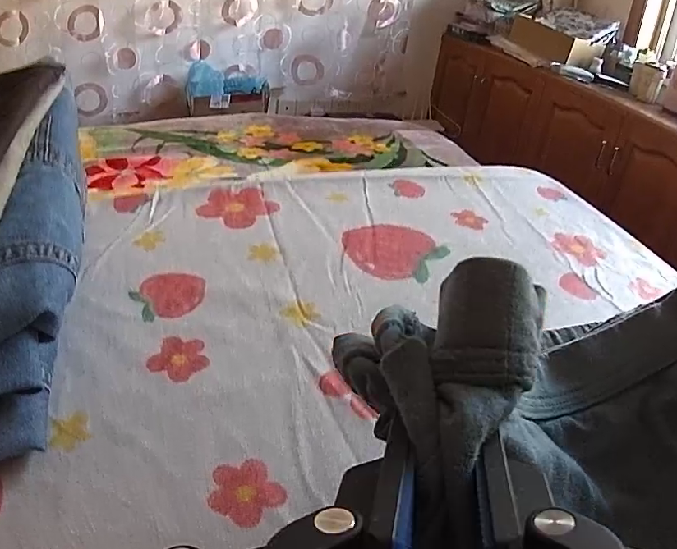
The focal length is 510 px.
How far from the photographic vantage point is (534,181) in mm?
512

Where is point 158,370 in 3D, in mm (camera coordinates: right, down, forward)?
(-96, 48, 252)

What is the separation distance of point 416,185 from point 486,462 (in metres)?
0.393

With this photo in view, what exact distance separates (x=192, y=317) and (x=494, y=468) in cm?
23.2

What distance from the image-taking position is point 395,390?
4.21 inches

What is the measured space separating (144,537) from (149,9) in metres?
1.894

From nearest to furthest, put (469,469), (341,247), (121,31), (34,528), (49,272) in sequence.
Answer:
1. (469,469)
2. (34,528)
3. (49,272)
4. (341,247)
5. (121,31)

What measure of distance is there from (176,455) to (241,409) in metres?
0.041

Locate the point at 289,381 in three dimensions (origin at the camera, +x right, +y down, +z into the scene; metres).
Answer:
(-0.026, 0.054, 0.255)

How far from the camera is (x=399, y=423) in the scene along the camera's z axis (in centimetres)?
10.6

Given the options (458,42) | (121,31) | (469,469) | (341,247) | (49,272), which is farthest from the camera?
(458,42)

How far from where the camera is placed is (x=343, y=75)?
1.980m

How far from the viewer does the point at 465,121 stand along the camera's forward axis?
1986mm

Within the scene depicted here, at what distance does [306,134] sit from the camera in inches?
52.71

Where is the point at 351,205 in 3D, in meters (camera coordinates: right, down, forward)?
(0.010, -0.056, 0.416)

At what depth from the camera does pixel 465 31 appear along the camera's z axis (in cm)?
191.5

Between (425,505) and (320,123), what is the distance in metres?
1.431

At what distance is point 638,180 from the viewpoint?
1271 mm

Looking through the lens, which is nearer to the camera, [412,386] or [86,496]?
[412,386]

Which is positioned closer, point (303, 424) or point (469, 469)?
point (469, 469)

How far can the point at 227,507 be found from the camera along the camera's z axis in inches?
7.56

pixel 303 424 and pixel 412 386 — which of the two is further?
pixel 303 424
